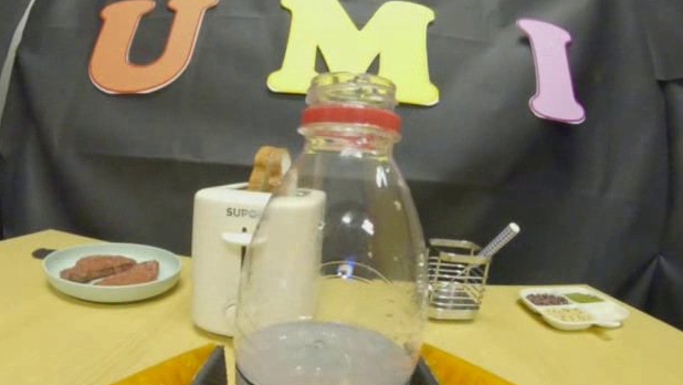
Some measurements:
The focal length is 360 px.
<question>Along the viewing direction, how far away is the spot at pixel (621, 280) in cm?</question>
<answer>Close to 67.9 centimetres.</answer>
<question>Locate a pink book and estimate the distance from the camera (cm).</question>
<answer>The camera can't see the pink book from here.</answer>
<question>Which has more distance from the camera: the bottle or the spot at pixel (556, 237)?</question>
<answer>The spot at pixel (556, 237), by depth.</answer>
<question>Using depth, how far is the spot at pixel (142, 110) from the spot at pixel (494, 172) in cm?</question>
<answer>Just about 72.9 centimetres.</answer>
